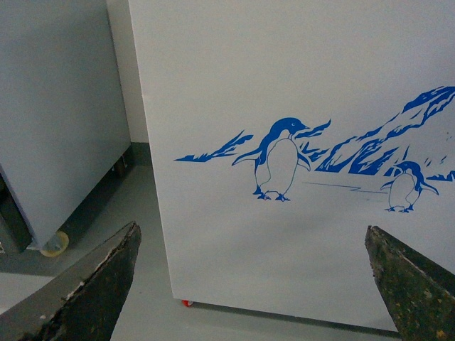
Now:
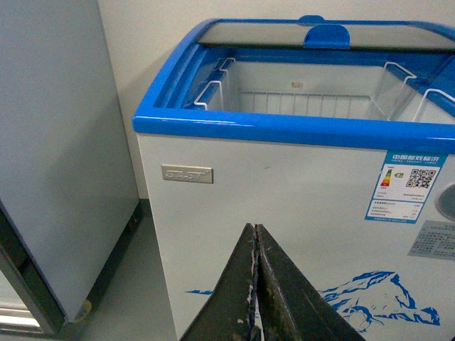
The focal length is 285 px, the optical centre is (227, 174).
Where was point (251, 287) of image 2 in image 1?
on the gripper
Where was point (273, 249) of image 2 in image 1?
on the gripper
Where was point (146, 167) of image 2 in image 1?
[153, 152]
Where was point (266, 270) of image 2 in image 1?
on the gripper
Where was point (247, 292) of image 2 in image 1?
on the gripper
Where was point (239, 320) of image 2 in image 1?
on the gripper
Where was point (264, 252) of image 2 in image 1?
on the gripper
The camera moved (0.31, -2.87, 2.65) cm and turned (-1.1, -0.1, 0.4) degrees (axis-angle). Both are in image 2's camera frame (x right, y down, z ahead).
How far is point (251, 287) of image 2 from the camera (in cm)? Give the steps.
Match in image 1: it moves with the camera, so can't triangulate
Estimated depth ≈ 6.9 cm
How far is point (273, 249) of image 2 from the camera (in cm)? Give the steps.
Match in image 1: it moves with the camera, so can't triangulate
Estimated depth ≈ 8.4 cm
